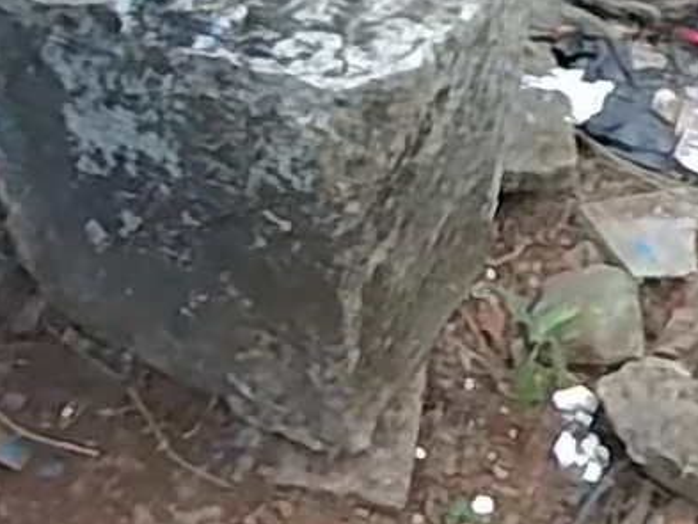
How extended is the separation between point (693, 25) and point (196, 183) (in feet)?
2.064

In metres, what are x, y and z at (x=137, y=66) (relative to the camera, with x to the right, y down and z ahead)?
(-0.112, -0.105, 0.629)

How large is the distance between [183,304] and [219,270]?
0.200 feet

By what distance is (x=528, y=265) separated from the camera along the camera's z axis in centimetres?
94.0

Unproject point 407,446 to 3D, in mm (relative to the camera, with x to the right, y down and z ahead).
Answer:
(41, 127, 817)

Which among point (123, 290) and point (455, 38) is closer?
point (455, 38)

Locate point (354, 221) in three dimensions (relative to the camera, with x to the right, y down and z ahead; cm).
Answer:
(0.3, -2.2, 62.6)

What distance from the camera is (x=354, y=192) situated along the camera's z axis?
0.612 m

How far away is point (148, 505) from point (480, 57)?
362mm

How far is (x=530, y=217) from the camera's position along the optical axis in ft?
3.135

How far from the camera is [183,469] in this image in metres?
0.798

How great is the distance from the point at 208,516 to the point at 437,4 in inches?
14.34

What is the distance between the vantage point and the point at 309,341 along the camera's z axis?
0.715 meters

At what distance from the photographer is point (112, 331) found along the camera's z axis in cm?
85.4

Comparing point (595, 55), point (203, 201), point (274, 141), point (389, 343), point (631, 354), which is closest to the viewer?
point (274, 141)

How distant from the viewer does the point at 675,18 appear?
1.091m

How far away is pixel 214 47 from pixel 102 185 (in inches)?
6.19

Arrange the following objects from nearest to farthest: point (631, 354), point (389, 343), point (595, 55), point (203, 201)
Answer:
point (203, 201) → point (389, 343) → point (631, 354) → point (595, 55)

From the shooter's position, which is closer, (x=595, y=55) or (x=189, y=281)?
(x=189, y=281)

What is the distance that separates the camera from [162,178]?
68.9 cm

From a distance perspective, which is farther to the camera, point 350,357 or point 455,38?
point 350,357

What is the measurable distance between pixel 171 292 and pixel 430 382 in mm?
203

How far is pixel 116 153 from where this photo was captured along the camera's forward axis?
2.294 ft
